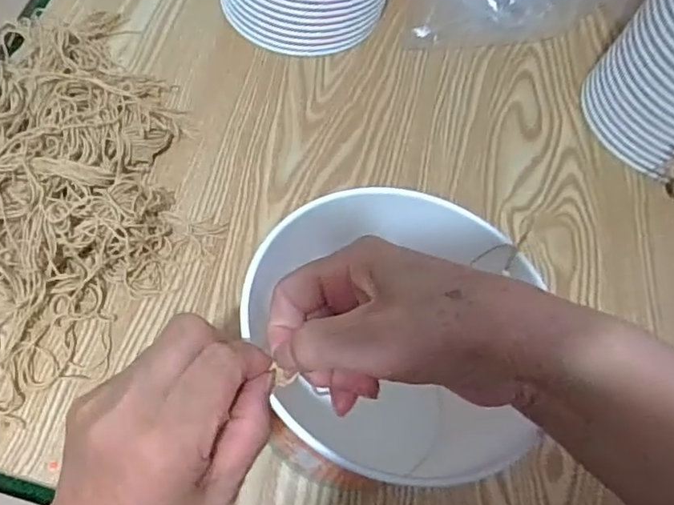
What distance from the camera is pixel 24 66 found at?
0.49m

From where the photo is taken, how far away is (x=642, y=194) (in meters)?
0.60

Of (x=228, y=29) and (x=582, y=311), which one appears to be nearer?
(x=582, y=311)

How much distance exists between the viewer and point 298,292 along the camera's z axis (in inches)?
11.41

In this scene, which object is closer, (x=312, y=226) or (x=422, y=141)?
(x=312, y=226)

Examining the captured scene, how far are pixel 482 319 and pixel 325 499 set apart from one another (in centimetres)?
21.6

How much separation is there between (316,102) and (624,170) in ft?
0.93

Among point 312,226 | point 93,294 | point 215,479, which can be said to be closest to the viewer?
point 215,479

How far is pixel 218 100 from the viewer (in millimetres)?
554

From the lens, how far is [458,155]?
1.909 ft

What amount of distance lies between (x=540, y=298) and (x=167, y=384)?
15.1 cm

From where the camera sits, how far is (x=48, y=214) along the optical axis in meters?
0.40

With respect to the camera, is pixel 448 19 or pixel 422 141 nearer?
pixel 422 141

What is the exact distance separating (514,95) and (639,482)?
1.443 ft

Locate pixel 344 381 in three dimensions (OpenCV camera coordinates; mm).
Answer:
(1, 62, 295)

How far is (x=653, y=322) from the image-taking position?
0.53 meters

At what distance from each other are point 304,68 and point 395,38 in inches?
4.12

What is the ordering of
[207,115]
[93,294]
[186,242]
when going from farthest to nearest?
1. [207,115]
2. [186,242]
3. [93,294]

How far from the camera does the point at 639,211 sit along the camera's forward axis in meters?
0.59

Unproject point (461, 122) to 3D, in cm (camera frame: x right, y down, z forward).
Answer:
(10.9, -12.1, 60.2)

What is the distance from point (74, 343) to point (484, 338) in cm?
29.4

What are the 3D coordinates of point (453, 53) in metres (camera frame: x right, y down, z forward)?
(0.109, -0.200, 0.648)

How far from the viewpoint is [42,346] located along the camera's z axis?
1.309 ft
